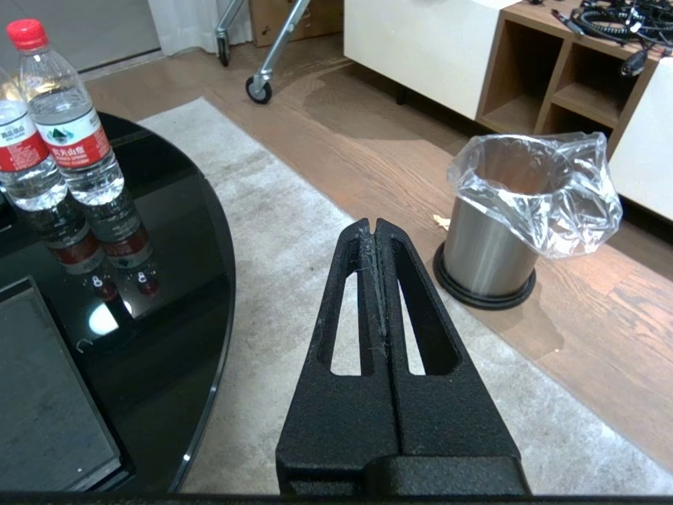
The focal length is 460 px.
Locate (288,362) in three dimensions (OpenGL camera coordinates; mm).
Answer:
(-99, -225, -924)

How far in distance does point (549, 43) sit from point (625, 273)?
0.679 metres

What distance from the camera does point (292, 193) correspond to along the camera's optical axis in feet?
4.294

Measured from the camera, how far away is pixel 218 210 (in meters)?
0.557

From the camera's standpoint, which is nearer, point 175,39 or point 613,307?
point 613,307

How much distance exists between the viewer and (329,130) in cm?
156.1

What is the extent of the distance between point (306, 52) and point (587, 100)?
4.245 ft

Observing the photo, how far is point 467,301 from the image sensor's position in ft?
3.320

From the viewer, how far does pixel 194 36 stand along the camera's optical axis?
80.08 inches

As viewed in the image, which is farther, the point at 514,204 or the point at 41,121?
the point at 514,204

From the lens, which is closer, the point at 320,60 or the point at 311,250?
the point at 311,250

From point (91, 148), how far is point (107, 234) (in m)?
0.104

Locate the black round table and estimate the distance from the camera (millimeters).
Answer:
(178, 232), 524 millimeters

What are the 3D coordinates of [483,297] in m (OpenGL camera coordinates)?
(0.322, -0.099, -1.007)

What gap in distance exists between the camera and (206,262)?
0.489 m

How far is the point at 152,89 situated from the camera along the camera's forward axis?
1790mm

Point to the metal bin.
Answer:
(501, 238)

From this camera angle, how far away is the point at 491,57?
1212 mm

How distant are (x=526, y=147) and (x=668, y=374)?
1.738ft
